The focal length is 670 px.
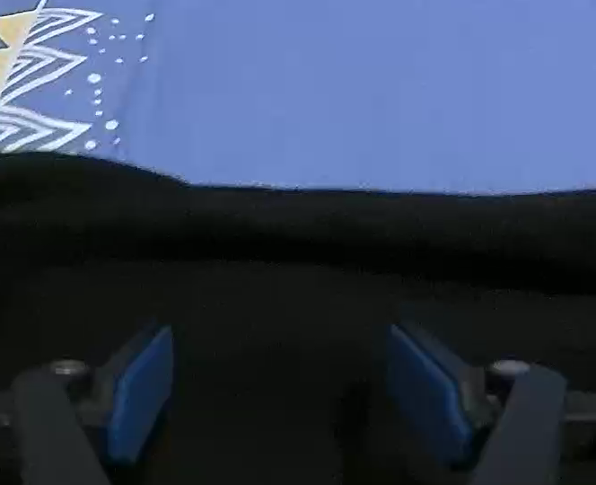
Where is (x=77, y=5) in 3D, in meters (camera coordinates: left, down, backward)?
(0.115, -0.121, -0.318)

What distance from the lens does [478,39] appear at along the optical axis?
1.055 feet

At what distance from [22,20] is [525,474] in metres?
0.321

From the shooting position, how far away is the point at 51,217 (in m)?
0.185

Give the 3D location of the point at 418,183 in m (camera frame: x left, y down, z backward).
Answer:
(-0.048, -0.023, -0.263)

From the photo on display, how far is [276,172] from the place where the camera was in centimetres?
26.0

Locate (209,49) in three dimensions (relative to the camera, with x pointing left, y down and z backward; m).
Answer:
(0.042, -0.090, -0.303)

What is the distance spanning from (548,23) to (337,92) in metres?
0.140

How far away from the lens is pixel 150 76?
0.945 ft

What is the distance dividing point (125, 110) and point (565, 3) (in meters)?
0.257

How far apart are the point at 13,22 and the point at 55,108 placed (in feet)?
0.253

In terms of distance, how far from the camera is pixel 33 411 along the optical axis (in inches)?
3.44

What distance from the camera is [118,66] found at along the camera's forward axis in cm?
29.0

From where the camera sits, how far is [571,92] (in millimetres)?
302

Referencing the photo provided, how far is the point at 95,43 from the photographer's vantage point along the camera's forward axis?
30.0cm

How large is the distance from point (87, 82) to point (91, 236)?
0.125 metres

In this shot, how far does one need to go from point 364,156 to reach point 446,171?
34 mm

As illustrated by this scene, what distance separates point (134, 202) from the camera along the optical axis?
0.621ft
